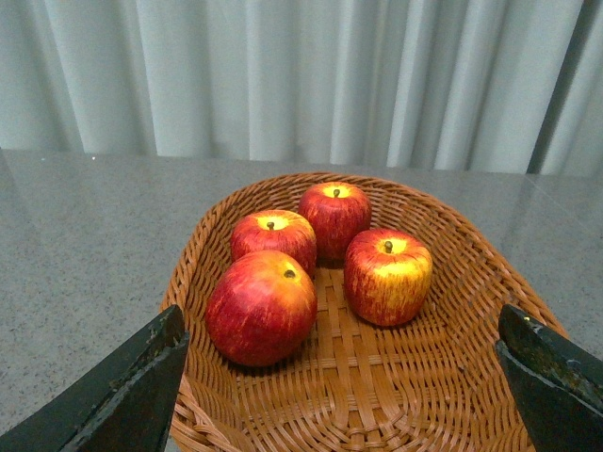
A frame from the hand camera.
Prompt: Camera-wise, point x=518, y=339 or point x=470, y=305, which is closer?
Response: Between point x=518, y=339 and point x=470, y=305, the one more in the foreground is point x=518, y=339.

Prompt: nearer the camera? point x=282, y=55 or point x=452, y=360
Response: Comparing point x=282, y=55 with point x=452, y=360, the nearer to the camera is point x=452, y=360.

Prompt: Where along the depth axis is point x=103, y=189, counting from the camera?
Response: The distance between the lens and point x=103, y=189 is 53.7 centimeters.

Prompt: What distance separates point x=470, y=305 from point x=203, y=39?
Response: Measured in 3D, the distance from point x=470, y=305 to point x=203, y=39 is 56.6 centimeters.

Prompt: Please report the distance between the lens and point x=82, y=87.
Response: From the lens, point x=82, y=87 is about 61.1 centimeters away.

